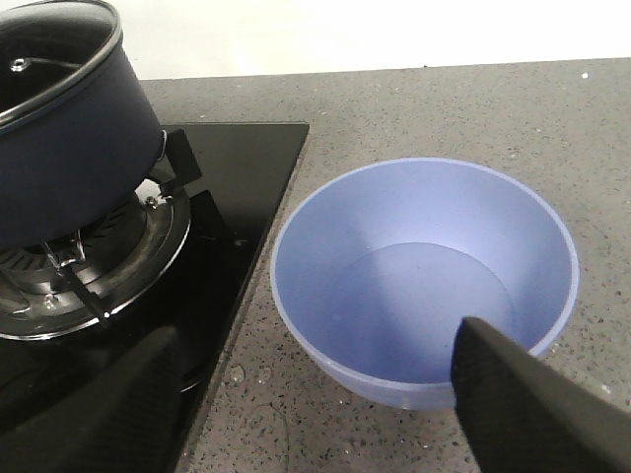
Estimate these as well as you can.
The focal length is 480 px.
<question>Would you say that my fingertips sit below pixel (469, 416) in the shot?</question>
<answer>no</answer>
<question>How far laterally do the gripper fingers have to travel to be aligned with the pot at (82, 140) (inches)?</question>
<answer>left: 5.1</answer>
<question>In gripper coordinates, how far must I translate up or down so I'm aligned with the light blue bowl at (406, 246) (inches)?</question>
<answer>down: 2.1</answer>
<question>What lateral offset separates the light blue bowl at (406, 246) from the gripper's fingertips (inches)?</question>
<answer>right: 2.4</answer>
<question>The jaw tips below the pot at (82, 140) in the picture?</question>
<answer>yes</answer>
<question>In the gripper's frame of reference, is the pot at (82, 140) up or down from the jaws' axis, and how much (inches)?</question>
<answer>up: 0.8</answer>
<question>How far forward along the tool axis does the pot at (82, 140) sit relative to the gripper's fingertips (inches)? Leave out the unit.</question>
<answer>6.9</answer>
